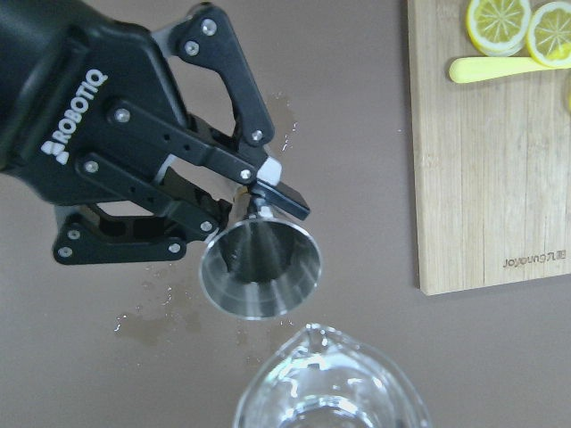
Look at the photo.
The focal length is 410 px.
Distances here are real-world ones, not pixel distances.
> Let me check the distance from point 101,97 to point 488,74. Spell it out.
thirty-five centimetres
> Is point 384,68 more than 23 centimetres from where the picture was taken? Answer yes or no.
yes
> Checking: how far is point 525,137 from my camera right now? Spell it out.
forty centimetres
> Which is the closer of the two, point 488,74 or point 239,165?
point 239,165
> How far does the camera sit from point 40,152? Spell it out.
sixteen centimetres
